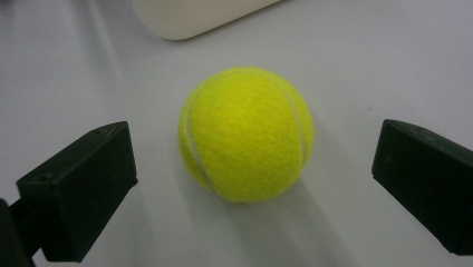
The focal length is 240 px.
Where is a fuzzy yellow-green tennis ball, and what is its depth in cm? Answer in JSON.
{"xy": [247, 128], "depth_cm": 9.5}
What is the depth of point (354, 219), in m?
0.133
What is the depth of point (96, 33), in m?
0.230
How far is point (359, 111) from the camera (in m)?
0.169
